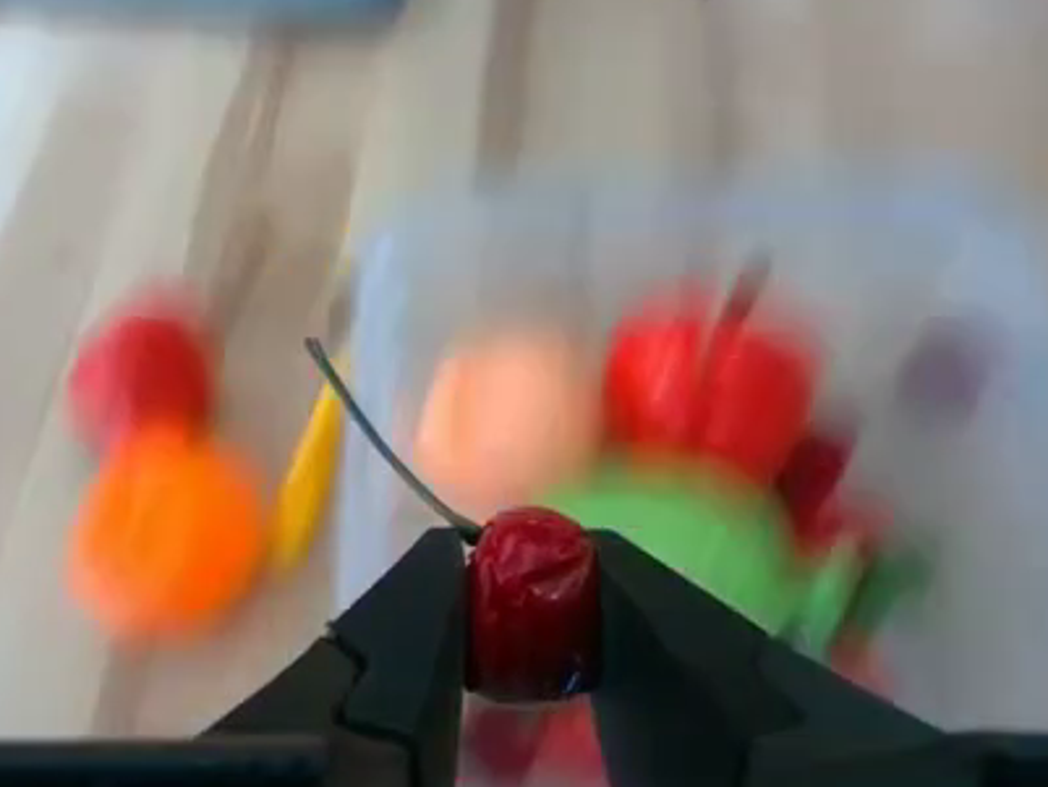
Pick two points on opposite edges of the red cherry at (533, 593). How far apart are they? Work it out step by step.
True span: about 2.0 cm
Opposite edges: (533, 508), (533, 699)
Span in the image = 699 - 508 = 191 px
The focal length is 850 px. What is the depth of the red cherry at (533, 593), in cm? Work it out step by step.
Depth = focal length * true span / span in the image = 850 * 2.0 / 191 = 8.9 cm
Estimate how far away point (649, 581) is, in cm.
8.8
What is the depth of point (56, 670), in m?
0.243
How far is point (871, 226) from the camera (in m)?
0.295
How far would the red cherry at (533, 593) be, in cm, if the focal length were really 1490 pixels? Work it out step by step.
Depth = focal length * true span / span in the image = 1490 * 2.0 / 191 = 15.6 cm
